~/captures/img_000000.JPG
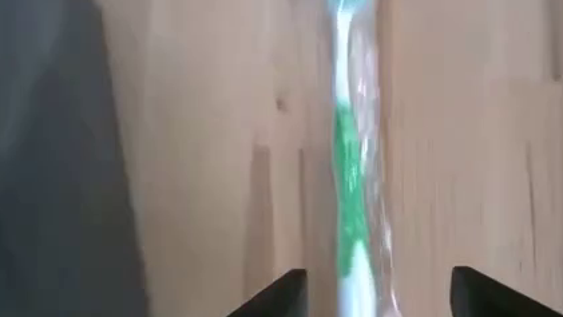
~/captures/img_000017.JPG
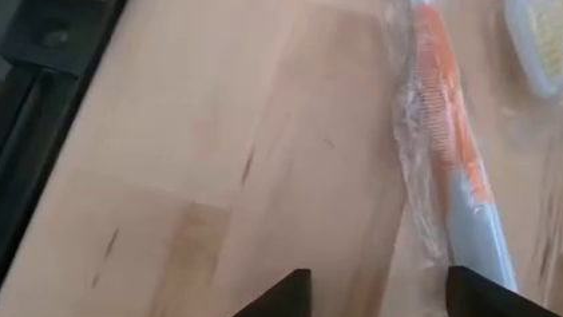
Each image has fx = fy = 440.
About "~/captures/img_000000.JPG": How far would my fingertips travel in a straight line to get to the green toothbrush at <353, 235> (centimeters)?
The distance from the fingertips to the green toothbrush at <353, 235> is 5.1 cm.

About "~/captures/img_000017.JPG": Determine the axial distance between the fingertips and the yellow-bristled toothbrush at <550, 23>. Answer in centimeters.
Depth-wise, along the approach, the yellow-bristled toothbrush at <550, 23> lies in front of the fingers by 4.6 cm.

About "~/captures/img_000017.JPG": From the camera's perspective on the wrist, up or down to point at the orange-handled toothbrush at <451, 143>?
Per the wrist feed, pointing the jaws at the orange-handled toothbrush at <451, 143> needs a move up.

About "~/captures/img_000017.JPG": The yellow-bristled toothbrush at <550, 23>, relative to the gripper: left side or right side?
To reach the yellow-bristled toothbrush at <550, 23>, the hand has to go right.

